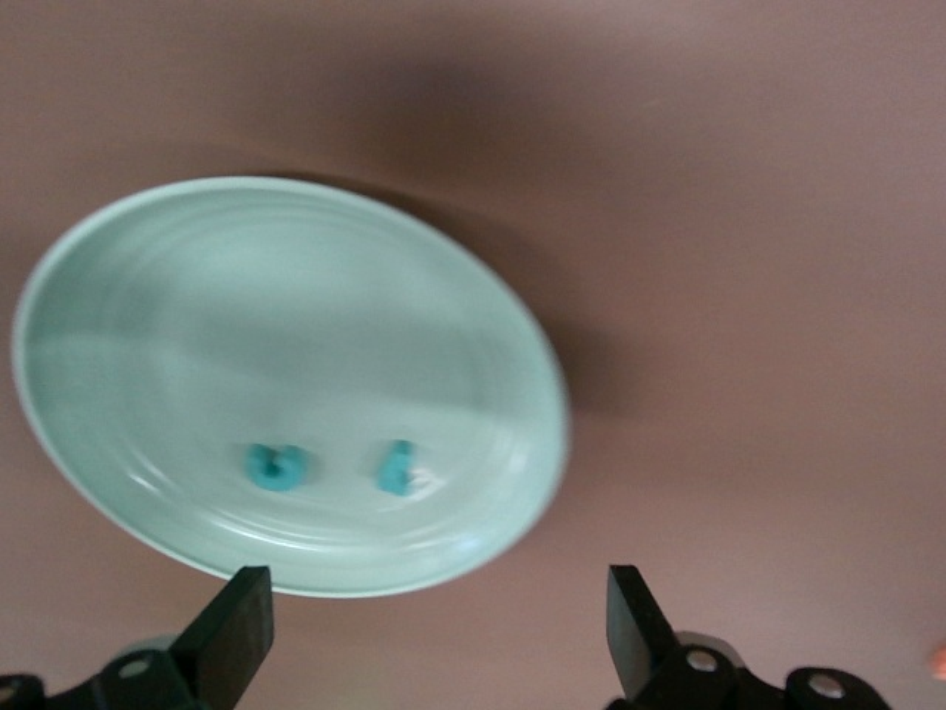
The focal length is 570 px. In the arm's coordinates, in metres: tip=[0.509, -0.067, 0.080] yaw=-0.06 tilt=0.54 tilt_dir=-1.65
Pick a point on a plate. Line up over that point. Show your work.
Plate: pixel (225, 336)
Spot straight below the gripper: (452, 397)
Gap right in the picture ≈ -0.085 m
Gap up in the picture ≈ 0.030 m
Picture right, in the arm's axes = (cos(yaw), sin(yaw)) = (cos(-0.06), sin(-0.06)) = (0.998, -0.060)
Picture up, in the arm's axes = (-sin(yaw), cos(yaw)) = (0.060, 0.998)
Move = gap right × picture right + gap up × picture up = -0.085 × (0.998, -0.060) + 0.030 × (0.060, 0.998) = (-0.083, 0.035) m
New position = tip + move = (0.509, -0.067) + (-0.083, 0.035) = (0.426, -0.032) m
Length of the move = √((-0.083)² + 0.035²) = 0.090 m
Lined up already (within 0.02 m)? 0.090 ≥ 0.02, so no
